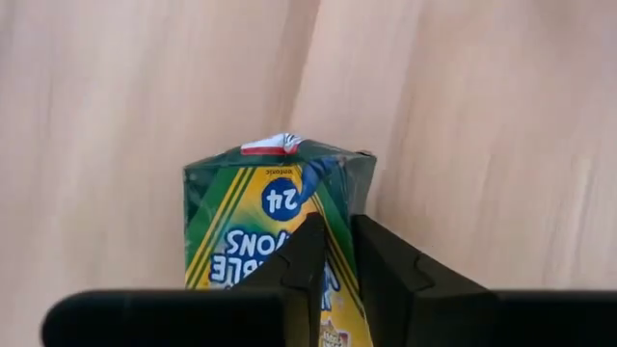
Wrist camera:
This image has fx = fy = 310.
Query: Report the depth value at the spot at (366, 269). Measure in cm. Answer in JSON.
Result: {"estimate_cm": 8.5}
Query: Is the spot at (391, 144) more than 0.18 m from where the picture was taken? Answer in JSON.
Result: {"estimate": false}
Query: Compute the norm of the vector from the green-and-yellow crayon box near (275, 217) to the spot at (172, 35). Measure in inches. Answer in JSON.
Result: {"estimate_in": 3.9}
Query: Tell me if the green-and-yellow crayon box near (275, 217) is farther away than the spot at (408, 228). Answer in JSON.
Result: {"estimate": false}
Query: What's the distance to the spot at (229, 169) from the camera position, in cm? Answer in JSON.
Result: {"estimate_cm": 10.3}
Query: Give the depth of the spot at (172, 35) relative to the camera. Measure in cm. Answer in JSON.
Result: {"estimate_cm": 13.8}
